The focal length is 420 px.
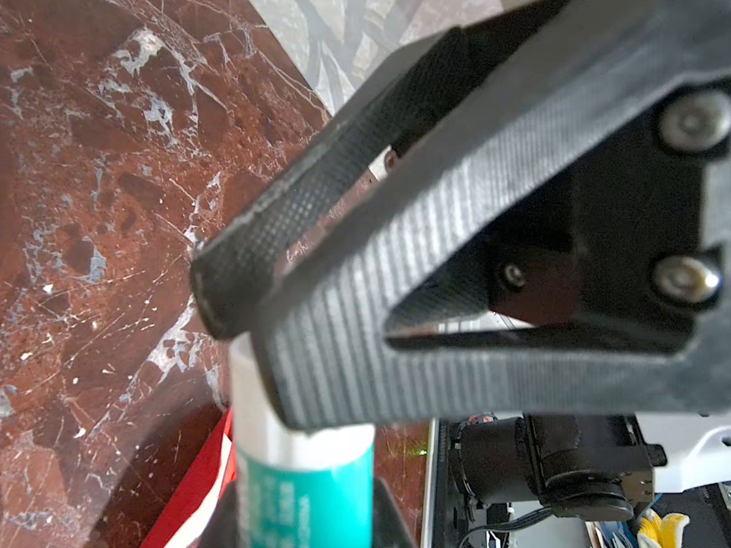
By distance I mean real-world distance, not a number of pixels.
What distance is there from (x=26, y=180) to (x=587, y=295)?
0.228m

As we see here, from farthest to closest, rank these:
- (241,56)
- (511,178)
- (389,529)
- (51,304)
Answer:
(241,56), (51,304), (389,529), (511,178)

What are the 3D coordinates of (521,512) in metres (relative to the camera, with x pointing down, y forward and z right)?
(0.194, 0.389, 0.131)

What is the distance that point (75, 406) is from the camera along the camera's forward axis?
6.55 inches

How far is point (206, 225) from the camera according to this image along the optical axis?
263 millimetres

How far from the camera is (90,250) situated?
194 millimetres

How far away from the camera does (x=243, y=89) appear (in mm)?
351

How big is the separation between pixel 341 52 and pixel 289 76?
0.124 m

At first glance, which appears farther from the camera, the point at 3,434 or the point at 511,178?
the point at 3,434

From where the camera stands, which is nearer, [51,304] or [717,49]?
[717,49]

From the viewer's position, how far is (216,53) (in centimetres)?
33.5

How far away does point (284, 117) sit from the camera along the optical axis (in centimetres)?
38.8

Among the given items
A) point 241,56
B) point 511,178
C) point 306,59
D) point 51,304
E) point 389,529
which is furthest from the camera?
point 306,59

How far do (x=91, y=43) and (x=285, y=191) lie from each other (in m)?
0.254

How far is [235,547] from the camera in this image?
0.072 metres

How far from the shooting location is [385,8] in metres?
0.483

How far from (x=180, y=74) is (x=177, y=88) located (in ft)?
0.049

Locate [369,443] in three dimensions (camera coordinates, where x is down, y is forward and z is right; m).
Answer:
(0.024, 0.064, 0.000)

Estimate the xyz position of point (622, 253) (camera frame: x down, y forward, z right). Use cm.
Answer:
(-0.3, 7.4, 4.1)

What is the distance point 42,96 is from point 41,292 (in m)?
0.105

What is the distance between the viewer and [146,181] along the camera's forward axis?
236 mm

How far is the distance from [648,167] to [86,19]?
1.011 ft

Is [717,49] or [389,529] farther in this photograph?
[389,529]
